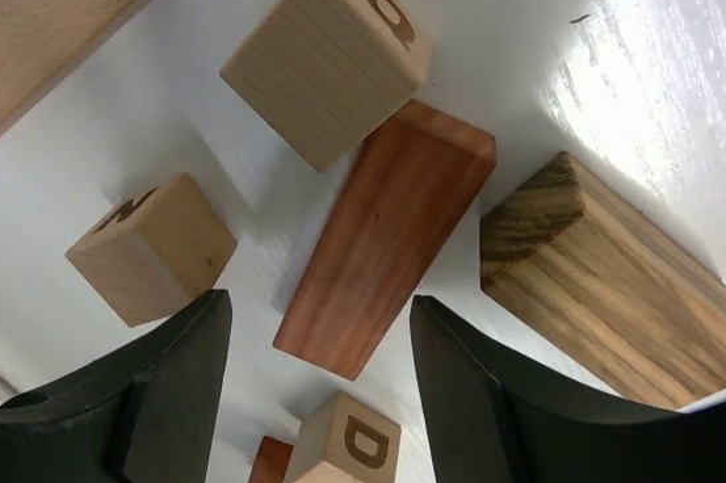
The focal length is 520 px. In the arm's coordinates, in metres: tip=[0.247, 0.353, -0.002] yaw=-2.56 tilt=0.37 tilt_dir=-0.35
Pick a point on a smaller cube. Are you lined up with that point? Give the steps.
Smaller cube: at (152, 248)
Where the gripper would land: (320, 295)
Error right in the image: about -0.041 m
Error up in the image: about 0.022 m
Image right, in the arm's axes = (cos(yaw), sin(yaw)) = (cos(-2.56), sin(-2.56)) = (-0.836, -0.549)
Image up, in the arm's axes = (-sin(yaw), cos(yaw)) = (0.549, -0.836)
Move = error right * image right + error up * image up = -0.041 * (-0.836, -0.549) + 0.022 * (0.549, -0.836) = (0.046, 0.004) m
New position = tip + move = (0.247, 0.353) + (0.046, 0.004) = (0.293, 0.357) m
Distance to move = sqrt(0.046^2 + 0.004^2) = 0.046 m
Lined up (within 0.02 m)? 0.046 >= 0.02, so no
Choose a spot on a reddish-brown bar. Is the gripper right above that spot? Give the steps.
Reddish-brown bar: at (390, 238)
Where the gripper would land: (320, 295)
Error right in the image: about 0.019 m
Error up in the image: about 0.025 m
Image right, in the arm's axes = (cos(yaw), sin(yaw)) = (cos(-2.56), sin(-2.56)) = (-0.836, -0.549)
Image up, in the arm's axes = (-sin(yaw), cos(yaw)) = (0.549, -0.836)
Move = error right * image right + error up * image up = 0.019 * (-0.836, -0.549) + 0.025 * (0.549, -0.836) = (-0.002, -0.031) m
New position = tip + move = (0.247, 0.353) + (-0.002, -0.031) = (0.245, 0.322) m
Distance to move = sqrt((-0.002)^2 + (-0.031)^2) = 0.031 m
Lined up (within 0.02 m)? 0.031 >= 0.02, so no
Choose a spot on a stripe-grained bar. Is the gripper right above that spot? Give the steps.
Stripe-grained bar: at (611, 303)
Where the gripper would land: (320, 295)
Error right in the image: about 0.069 m
Error up in the image: about 0.025 m
Image right, in the arm's axes = (cos(yaw), sin(yaw)) = (cos(-2.56), sin(-2.56)) = (-0.836, -0.549)
Image up, in the arm's axes = (-sin(yaw), cos(yaw)) = (0.549, -0.836)
Move = error right * image right + error up * image up = 0.069 * (-0.836, -0.549) + 0.025 * (0.549, -0.836) = (-0.044, -0.059) m
New position = tip + move = (0.247, 0.353) + (-0.044, -0.059) = (0.203, 0.294) m
Distance to move = sqrt((-0.044)^2 + (-0.059)^2) = 0.074 m
Lined up (within 0.02 m)? 0.074 >= 0.02, so no
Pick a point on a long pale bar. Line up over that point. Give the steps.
Long pale bar: at (21, 21)
Where the gripper would land: (320, 295)
Error right in the image: about -0.073 m
Error up in the image: about 0.074 m
Image right, in the arm's axes = (cos(yaw), sin(yaw)) = (cos(-2.56), sin(-2.56)) = (-0.836, -0.549)
Image up, in the arm's axes = (-sin(yaw), cos(yaw)) = (0.549, -0.836)
Move = error right * image right + error up * image up = -0.073 * (-0.836, -0.549) + 0.074 * (0.549, -0.836) = (0.102, -0.022) m
New position = tip + move = (0.247, 0.353) + (0.102, -0.022) = (0.349, 0.331) m
Distance to move = sqrt(0.102^2 + (-0.022)^2) = 0.104 m
Lined up already (within 0.02 m)? 0.104 >= 0.02, so no
